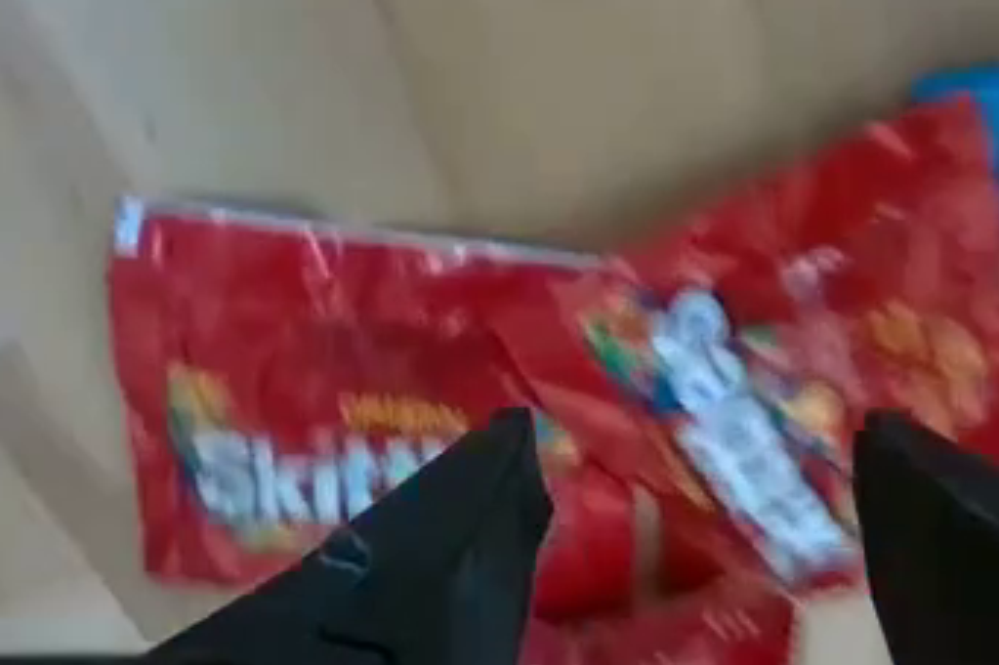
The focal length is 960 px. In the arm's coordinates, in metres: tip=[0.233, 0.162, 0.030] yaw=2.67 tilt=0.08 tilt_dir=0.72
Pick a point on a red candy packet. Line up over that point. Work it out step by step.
Red candy packet: at (815, 306)
Where the gripper would land: (707, 342)
Error right in the picture ≈ 0.015 m
Error up in the picture ≈ 0.005 m
Picture right, in the arm's axes = (cos(yaw), sin(yaw)) = (cos(2.67), sin(2.67)) = (-0.891, 0.454)
Picture up, in the arm's axes = (-sin(yaw), cos(yaw)) = (-0.454, -0.891)
Move = error right · picture right + error up · picture up = 0.015 · (-0.891, 0.454) + 0.005 · (-0.454, -0.891) = (-0.016, 0.002) m
New position = tip + move = (0.233, 0.162) + (-0.016, 0.002) = (0.217, 0.164) m
Length of the move = √((-0.016)² + 0.002²) = 0.016 m
Lined up before moving (within 0.02 m)? 0.016 < 0.02, so yes
